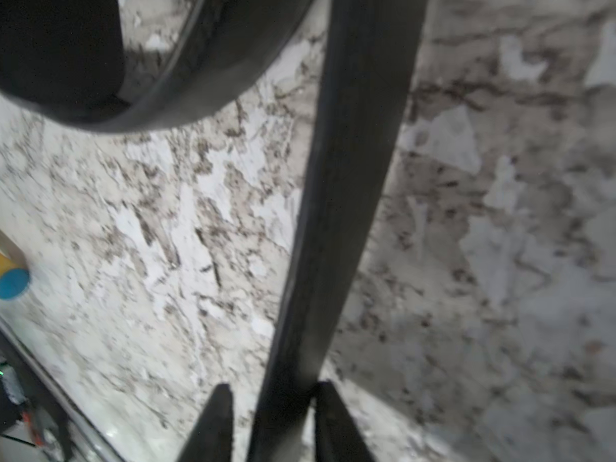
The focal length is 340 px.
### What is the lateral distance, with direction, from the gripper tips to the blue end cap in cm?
20 left

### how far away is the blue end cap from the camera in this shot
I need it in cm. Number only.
26

